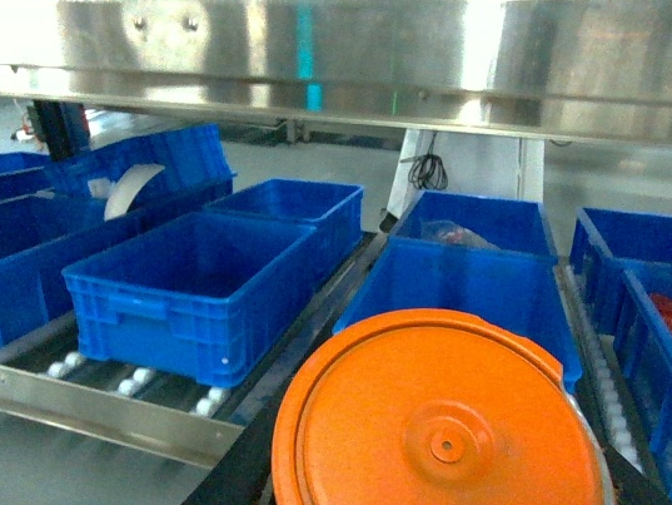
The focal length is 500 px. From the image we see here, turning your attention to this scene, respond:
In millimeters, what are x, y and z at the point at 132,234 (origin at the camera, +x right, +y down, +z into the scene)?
(-492, -41, 1220)

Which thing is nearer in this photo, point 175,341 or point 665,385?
point 665,385

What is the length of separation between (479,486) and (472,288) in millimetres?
1032

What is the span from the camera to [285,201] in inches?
63.88

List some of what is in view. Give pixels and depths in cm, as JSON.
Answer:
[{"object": "orange cap", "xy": [443, 446], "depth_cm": 6.5}]

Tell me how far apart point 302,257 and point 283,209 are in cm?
56.1

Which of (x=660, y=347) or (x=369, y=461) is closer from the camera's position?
(x=369, y=461)

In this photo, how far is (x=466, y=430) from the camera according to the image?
66 mm

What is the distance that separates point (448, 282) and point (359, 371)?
1.026 m

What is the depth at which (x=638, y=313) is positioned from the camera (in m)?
0.854

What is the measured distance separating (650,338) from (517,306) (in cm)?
28.0

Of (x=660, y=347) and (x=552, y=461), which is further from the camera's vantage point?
(x=660, y=347)

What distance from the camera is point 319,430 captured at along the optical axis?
0.069 m

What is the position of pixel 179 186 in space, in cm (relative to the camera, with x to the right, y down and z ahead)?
(-44.2, -18.6, 143.4)

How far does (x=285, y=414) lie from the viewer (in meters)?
0.065

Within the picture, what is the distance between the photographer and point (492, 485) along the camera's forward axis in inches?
2.48

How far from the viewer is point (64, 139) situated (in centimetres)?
159.0

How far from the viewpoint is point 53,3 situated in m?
0.510
